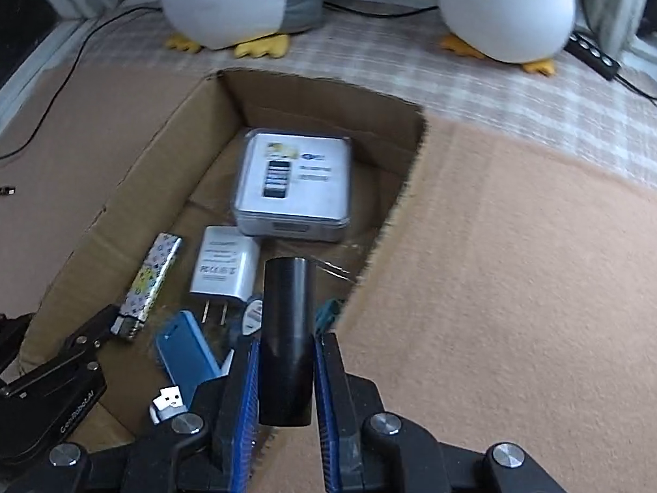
Out of the white packaged case @ column 292, row 186 and the cardboard box @ column 180, row 186, closest to the camera is the white packaged case.
Lengthwise, the black cylinder comes in at around 0.053m.
To grasp the black cylinder, the gripper must open about 0.017m.
The real-world width of the white packaged case @ column 292, row 186 is close to 0.067m.
